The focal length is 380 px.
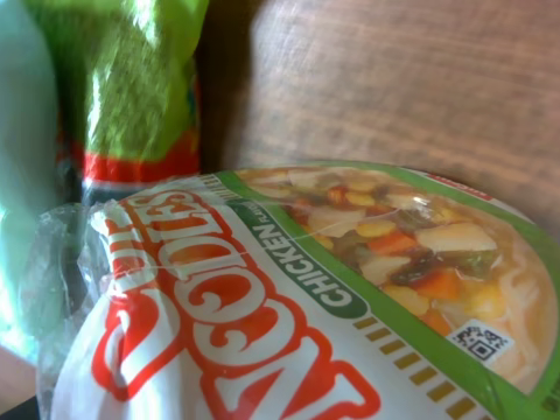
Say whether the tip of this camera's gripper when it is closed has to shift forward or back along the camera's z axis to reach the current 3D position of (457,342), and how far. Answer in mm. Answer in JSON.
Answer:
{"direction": "back", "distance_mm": 41}

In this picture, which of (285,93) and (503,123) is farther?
(285,93)

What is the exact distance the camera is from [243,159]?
131 mm

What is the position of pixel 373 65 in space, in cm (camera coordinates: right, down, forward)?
(2.6, -3.9, 10.2)

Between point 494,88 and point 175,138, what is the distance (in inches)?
3.50

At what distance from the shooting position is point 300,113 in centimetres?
11.6

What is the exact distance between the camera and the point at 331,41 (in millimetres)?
105

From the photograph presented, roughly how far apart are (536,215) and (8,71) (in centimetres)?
14.0

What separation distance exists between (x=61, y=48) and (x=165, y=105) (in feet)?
0.112

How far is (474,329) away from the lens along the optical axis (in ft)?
0.181

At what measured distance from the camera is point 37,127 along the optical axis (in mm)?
112

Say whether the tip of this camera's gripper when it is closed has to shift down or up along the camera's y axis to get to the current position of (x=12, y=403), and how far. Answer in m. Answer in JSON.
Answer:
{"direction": "down", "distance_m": 0.109}

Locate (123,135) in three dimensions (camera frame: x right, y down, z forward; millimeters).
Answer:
(-44, -21, 110)

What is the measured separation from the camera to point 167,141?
0.377 feet

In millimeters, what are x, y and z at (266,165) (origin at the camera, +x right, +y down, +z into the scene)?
(-4, -15, 127)

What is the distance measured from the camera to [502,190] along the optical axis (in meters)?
0.096

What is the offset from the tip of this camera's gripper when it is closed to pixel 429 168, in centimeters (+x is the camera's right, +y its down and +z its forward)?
(3.4, -4.6, 0.8)

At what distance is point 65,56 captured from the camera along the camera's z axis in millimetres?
112

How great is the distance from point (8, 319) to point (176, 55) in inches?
3.84

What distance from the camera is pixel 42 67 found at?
10.7cm

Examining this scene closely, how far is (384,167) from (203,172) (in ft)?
0.221

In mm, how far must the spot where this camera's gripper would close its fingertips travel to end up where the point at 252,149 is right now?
66

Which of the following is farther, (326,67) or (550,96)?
(326,67)

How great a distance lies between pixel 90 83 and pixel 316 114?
64 millimetres
